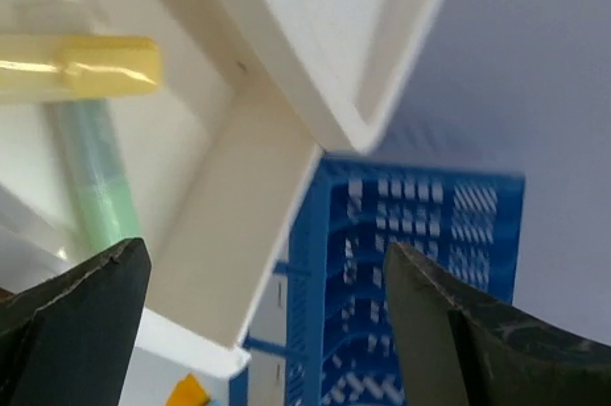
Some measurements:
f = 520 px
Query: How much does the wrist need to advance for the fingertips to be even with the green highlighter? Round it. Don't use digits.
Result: six centimetres
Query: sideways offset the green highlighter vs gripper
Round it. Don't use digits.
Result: seven centimetres left
